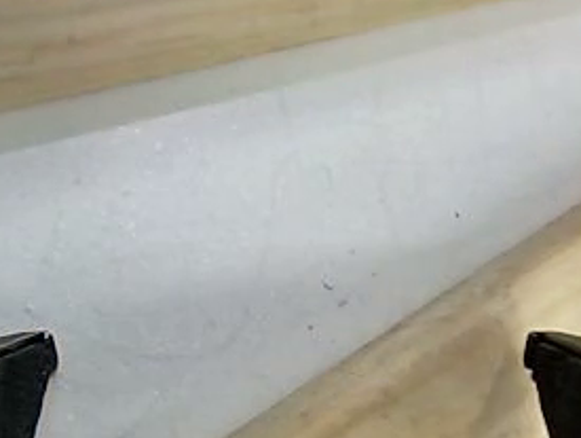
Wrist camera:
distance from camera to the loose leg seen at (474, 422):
9.5 cm.
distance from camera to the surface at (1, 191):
10.3 cm.
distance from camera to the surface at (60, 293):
10.2 cm.
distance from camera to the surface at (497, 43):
13.8 cm.
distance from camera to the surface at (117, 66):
10.6 cm.
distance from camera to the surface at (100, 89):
11.1 cm.
